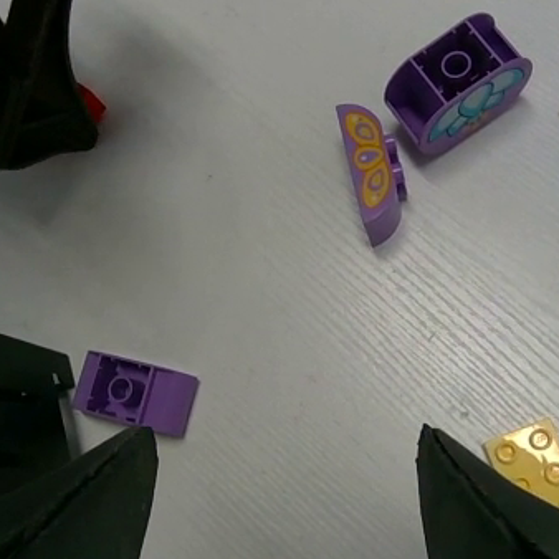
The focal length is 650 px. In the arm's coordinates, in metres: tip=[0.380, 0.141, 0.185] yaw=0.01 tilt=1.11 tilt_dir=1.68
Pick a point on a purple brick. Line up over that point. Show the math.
Purple brick: at (131, 392)
Where the gripper would land: (374, 477)
Gap right in the image ≈ -0.120 m
Gap up in the image ≈ 0.042 m
Image right, in the arm's axes = (cos(yaw), sin(yaw)) = (cos(0.01), sin(0.01)) = (1.000, 0.010)
Image up, in the arm's axes = (-sin(yaw), cos(yaw)) = (-0.010, 1.000)
Move = gap right * image right + gap up * image up = -0.120 * (1.000, 0.010) + 0.042 * (-0.010, 1.000) = (-0.120, 0.041) m
New position = tip + move = (0.380, 0.141) + (-0.120, 0.041) = (0.260, 0.182) m
Length of the move = sqrt((-0.120)^2 + 0.041^2) = 0.127 m
Lined up before moving (within 0.02 m)? 0.127 >= 0.02, so no
